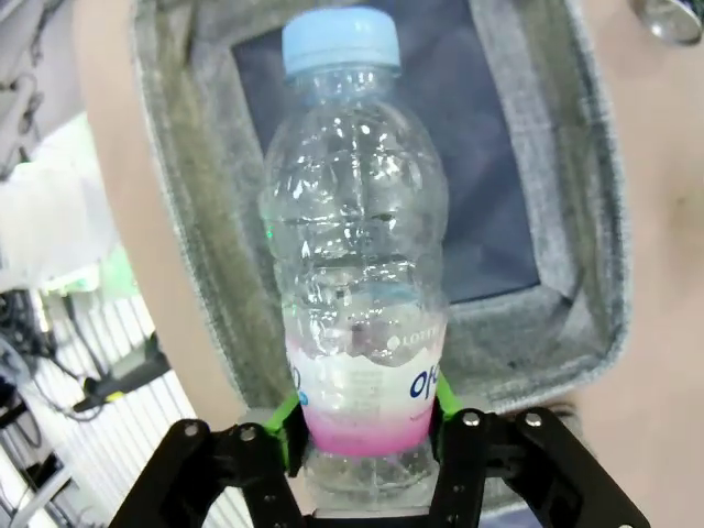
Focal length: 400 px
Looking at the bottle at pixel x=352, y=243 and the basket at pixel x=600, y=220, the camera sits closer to the bottle.
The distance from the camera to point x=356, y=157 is 8.3 centimetres.
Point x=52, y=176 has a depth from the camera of 35.9 centimetres.
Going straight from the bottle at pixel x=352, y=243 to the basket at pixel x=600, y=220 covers 16.6 centimetres.
